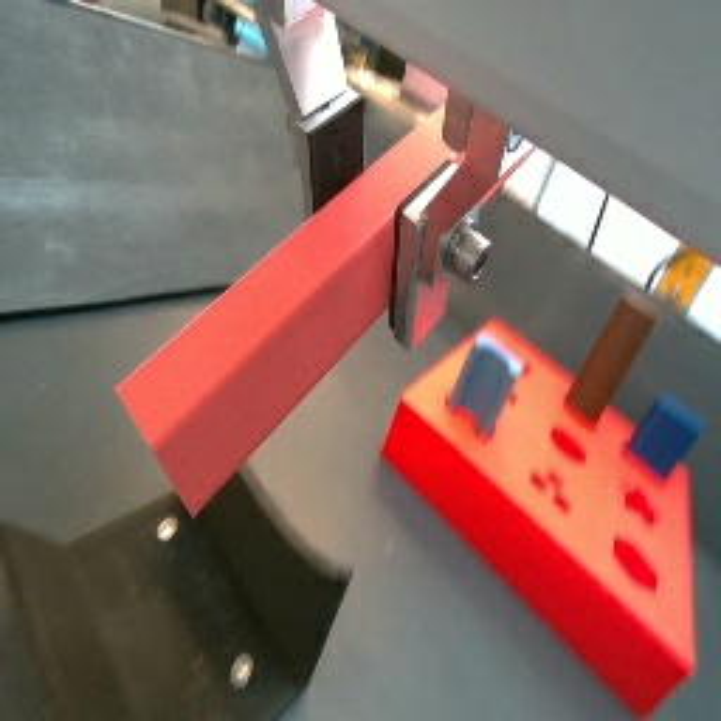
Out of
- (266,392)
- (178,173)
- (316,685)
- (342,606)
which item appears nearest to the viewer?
(266,392)

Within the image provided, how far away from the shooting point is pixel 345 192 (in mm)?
128

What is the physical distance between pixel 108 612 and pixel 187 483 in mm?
157

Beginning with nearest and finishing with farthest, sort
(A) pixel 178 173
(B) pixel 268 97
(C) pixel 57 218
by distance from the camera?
(C) pixel 57 218, (A) pixel 178 173, (B) pixel 268 97

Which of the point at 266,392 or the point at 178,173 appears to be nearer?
the point at 266,392

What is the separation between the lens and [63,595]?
0.202 m

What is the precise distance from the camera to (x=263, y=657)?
0.748ft

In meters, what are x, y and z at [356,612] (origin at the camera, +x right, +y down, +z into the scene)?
(0.002, 0.118, 0.273)

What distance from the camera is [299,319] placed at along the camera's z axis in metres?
0.111

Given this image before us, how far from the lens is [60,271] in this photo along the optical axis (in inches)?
13.71

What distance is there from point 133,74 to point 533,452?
1.478 ft

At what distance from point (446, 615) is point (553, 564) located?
0.270 feet

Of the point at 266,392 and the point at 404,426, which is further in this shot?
the point at 404,426

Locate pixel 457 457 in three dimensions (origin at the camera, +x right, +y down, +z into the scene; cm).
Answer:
(8.0, 5.6, 33.6)

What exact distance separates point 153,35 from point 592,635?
55.3 centimetres

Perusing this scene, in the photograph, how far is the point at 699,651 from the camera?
14.13 inches

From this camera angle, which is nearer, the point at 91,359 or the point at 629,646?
the point at 629,646

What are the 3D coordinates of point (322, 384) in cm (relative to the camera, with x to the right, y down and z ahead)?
(-2.8, 1.7, 41.5)

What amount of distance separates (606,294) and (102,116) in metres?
0.540

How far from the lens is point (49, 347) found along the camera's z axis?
0.324m

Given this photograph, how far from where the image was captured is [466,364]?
1.155 ft

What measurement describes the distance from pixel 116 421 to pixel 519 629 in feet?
0.994

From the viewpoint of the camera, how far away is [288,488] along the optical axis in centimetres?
31.9
